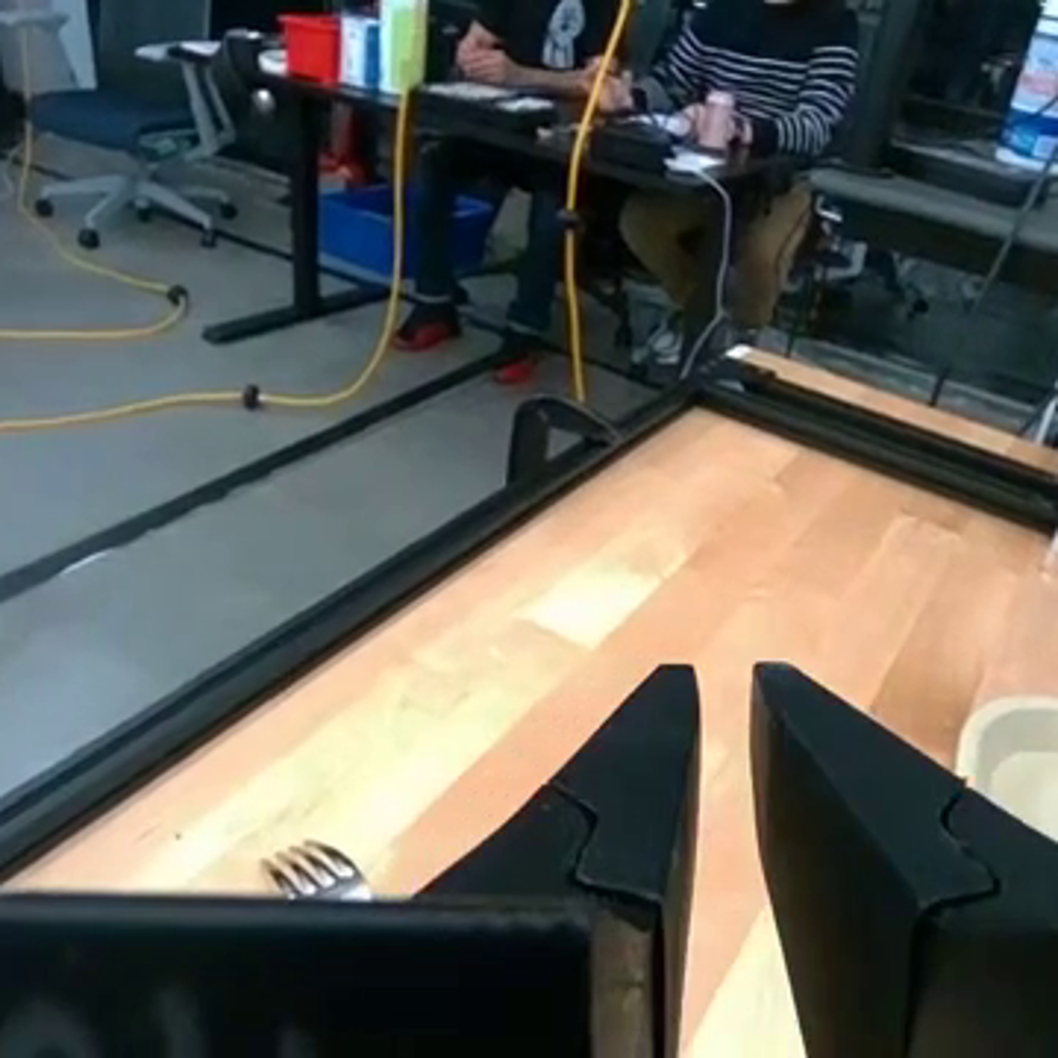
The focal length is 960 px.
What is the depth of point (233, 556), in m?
2.059
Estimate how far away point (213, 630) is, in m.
1.836
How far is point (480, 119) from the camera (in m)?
2.251
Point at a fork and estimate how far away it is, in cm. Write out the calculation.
Position in the image: (310, 868)
Opposite edges: (262, 868), (359, 872)
Size in pixels = sqrt((359 - 262)^2 + (872 - 868)^2) = 97 px
Real size: about 3.8 cm
Distance from the camera = focal length * real size / size in pixels = 960 * 3.8 / 97 = 37.6 cm
